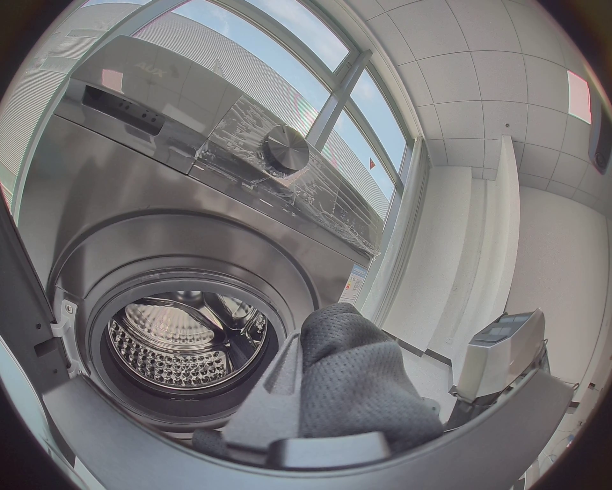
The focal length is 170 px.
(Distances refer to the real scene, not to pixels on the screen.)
Input: Judging from the image, how far is pixel (x=394, y=326) from pixel (x=274, y=232)? Reply in plain English.
Output: The distance from pixel (x=394, y=326) to pixel (x=274, y=232) is 97.5 inches.
Input: What's the z-distance of pixel (x=379, y=294) from the camera? Reply in plain English.
Output: The estimated depth of pixel (x=379, y=294) from the camera is 67.3 inches.
Input: Which sits in front relative to the camera, pixel (x=274, y=232) or pixel (x=353, y=159)? Reply in plain English.
Output: Depth-wise, of pixel (x=274, y=232) and pixel (x=353, y=159), the nearer is pixel (x=274, y=232).
Input: Quick check: how far is pixel (x=379, y=294) from pixel (x=309, y=210)? Reply in plain English.
Output: The Euclidean distance from pixel (x=379, y=294) to pixel (x=309, y=210) measures 70.9 inches.
Input: Next: pixel (x=206, y=120) or pixel (x=309, y=210), which is closer to the camera? Reply in plain English.
Output: Depth-wise, of pixel (x=206, y=120) and pixel (x=309, y=210), the nearer is pixel (x=206, y=120).
Input: I'd like to know how much farther pixel (x=394, y=326) is than pixel (x=252, y=116) from where the camera is. Reply in plain English.
Output: The front-to-back separation from pixel (x=252, y=116) back to pixel (x=394, y=326) is 72.0 inches.
Input: Please estimate how far pixel (x=206, y=120) lies from pixel (x=353, y=159). Reply in plain English.
Output: The direct distance between pixel (x=206, y=120) and pixel (x=353, y=159) works out to 58.0 inches.
